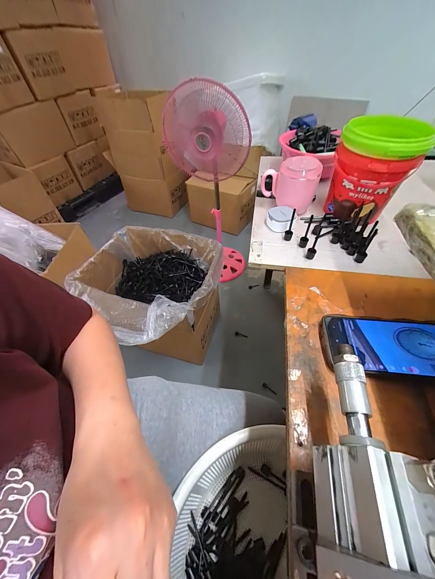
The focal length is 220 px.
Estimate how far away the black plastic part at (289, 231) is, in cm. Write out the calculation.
Opposite edges: (294, 208), (287, 241)
True span ≈ 6.2 cm
Span in pixels = sqrt((294 - 287)^2 + (241 - 208)^2) = 34 px
Distance from the camera = focal length * true span / span in pixels = 220 * 6.2 / 34 = 40.1 cm
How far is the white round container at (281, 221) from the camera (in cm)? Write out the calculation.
Opposite edges: (266, 218), (296, 218)
True span ≈ 6.1 cm
Span in pixels = 296 - 266 = 30 px
Distance from the camera = focal length * true span / span in pixels = 220 * 6.1 / 30 = 44.7 cm
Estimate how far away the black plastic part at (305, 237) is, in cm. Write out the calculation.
Opposite edges: (313, 215), (301, 247)
True span ≈ 6.2 cm
Span in pixels = sqrt((313 - 301)^2 + (247 - 215)^2) = 34 px
Distance from the camera = focal length * true span / span in pixels = 220 * 6.2 / 34 = 40.1 cm
